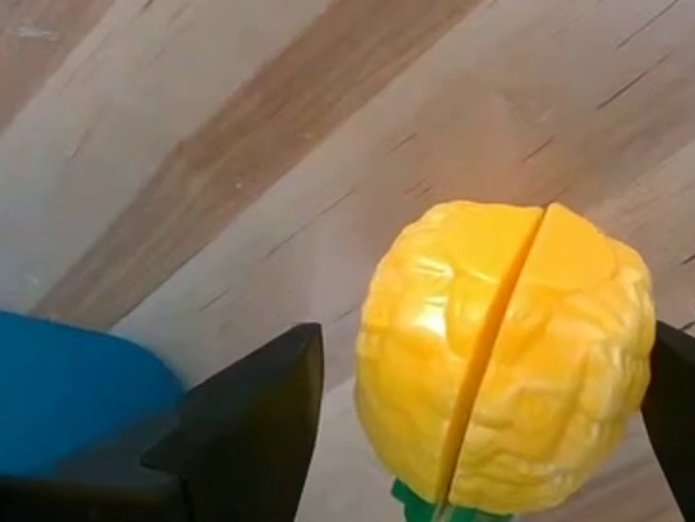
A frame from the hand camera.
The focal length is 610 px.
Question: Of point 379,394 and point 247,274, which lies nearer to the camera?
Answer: point 379,394

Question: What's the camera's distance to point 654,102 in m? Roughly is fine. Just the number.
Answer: 0.10

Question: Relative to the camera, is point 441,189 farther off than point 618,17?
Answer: yes

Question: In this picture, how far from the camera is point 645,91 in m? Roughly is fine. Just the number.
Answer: 0.10

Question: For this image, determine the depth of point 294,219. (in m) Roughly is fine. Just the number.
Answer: 0.13

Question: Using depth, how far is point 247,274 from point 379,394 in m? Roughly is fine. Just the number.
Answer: 0.05

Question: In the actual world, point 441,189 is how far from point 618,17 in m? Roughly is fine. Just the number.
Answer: 0.04

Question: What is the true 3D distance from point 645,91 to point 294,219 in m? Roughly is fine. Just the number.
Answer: 0.07

